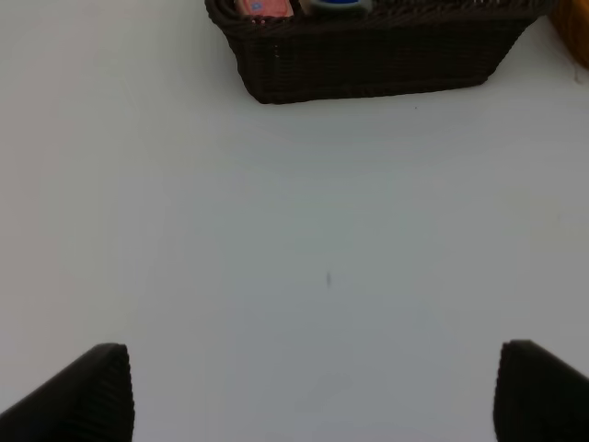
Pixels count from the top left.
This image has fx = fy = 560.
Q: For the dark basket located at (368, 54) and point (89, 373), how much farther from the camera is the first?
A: 0.372 metres
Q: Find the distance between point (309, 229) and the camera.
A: 0.439 metres
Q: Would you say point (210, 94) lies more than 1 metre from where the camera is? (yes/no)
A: no
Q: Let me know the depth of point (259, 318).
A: 0.393 metres
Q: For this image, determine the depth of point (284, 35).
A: 0.435 metres
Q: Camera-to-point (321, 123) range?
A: 0.508 metres
